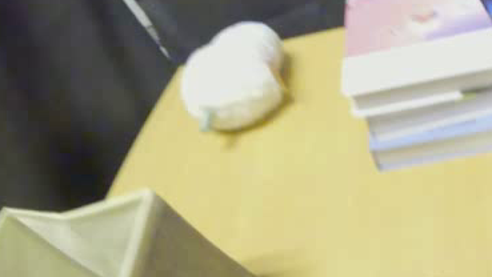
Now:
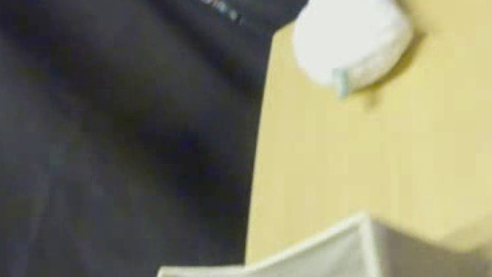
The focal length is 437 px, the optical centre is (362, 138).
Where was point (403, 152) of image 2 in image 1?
[231, 189]
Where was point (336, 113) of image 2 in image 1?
[198, 144]
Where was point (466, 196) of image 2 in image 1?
[264, 235]
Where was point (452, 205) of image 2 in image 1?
[251, 240]
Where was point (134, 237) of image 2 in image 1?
out of view
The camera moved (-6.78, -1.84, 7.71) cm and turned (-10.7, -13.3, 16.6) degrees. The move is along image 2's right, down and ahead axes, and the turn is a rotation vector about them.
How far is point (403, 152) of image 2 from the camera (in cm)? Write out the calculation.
In image 1: (231, 189)
Lens distortion: too large to triangulate
Depth by eye ~ 46.2 cm
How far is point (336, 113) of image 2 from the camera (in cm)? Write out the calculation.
In image 1: (198, 144)
Lens distortion: too large to triangulate
Depth by eye ~ 56.1 cm
